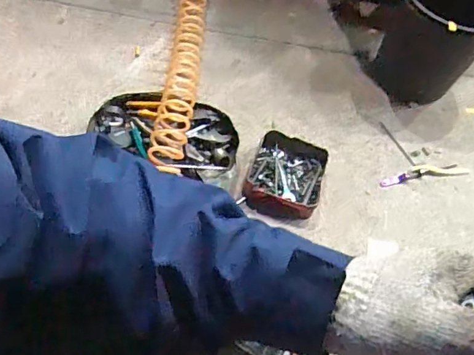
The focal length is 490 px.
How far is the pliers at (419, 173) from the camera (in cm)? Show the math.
Edges: (379, 183), (467, 168)
Real size parallel to the image plane ≈ 20.1 cm
Size in pixels = √((467 - 379)² + (183 - 168)²) = 89 px
Depth = focal length × real size / size in pixels = 490 × 20.1 / 89 = 110.7 cm
